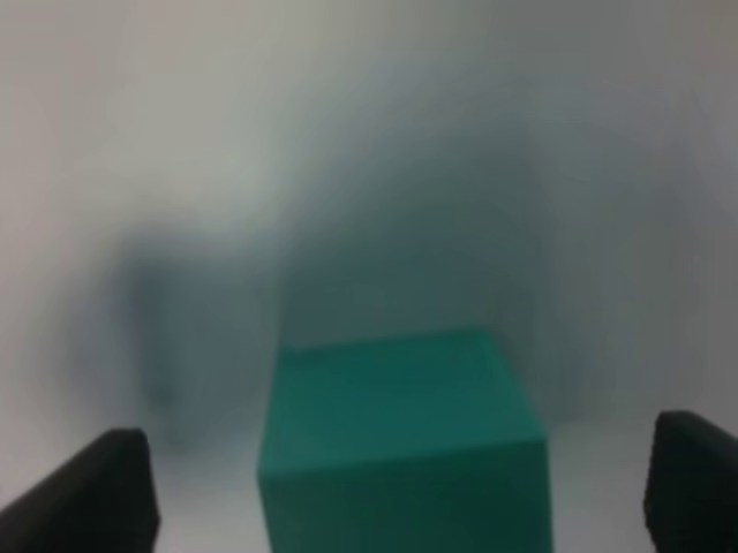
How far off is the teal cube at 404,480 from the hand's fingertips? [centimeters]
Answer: Approximately 2.0 cm.
